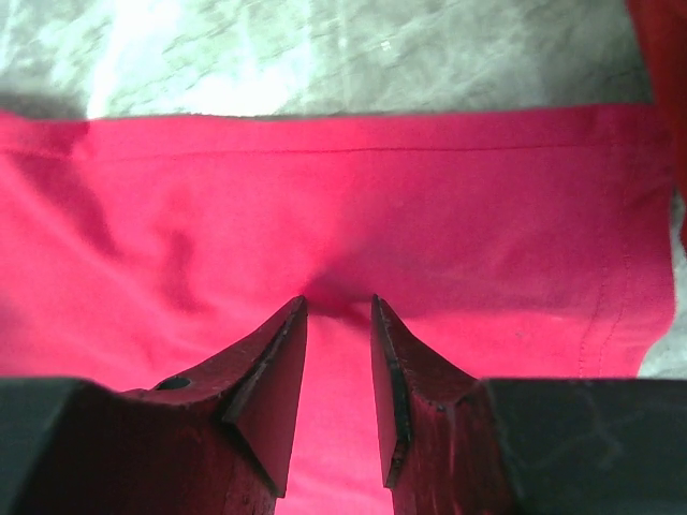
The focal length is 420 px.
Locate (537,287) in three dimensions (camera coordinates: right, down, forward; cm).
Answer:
(6.1, 1.1, 13.8)

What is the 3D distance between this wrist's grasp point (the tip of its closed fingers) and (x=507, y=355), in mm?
67

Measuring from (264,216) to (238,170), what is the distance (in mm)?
17

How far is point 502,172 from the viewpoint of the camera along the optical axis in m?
0.129

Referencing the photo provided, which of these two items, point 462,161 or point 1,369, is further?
point 1,369

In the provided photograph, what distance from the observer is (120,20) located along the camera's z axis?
121 mm

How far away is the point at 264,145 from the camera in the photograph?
13.1 centimetres

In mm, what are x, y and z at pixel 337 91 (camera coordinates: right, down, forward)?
(-4, -48, 124)

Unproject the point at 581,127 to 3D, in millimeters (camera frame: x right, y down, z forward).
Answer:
(66, -37, 121)

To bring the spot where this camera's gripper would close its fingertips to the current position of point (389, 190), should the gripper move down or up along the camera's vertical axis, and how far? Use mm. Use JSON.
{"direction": "up", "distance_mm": 39}

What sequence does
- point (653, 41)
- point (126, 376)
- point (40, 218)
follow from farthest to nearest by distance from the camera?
point (126, 376) > point (40, 218) > point (653, 41)

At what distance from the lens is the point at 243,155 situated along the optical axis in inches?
5.26

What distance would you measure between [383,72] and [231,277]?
8.5cm

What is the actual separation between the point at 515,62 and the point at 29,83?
0.147 metres

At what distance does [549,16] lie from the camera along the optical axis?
0.112m

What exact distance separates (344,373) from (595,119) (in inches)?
4.79

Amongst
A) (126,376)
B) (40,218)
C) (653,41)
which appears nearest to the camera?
(653,41)

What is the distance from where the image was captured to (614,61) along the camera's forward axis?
0.377 feet

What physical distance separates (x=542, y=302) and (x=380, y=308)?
0.185ft

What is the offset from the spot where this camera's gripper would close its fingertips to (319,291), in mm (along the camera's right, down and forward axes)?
(-6, -6, 1)

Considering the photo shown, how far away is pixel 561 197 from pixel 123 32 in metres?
0.140

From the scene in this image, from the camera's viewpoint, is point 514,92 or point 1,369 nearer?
point 514,92

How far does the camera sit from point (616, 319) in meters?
0.142

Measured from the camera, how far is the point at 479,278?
14.0cm

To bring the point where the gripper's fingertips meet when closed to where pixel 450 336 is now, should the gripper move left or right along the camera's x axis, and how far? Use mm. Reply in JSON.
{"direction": "right", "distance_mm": 41}

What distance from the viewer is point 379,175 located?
0.434ft

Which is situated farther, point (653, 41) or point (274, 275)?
point (274, 275)
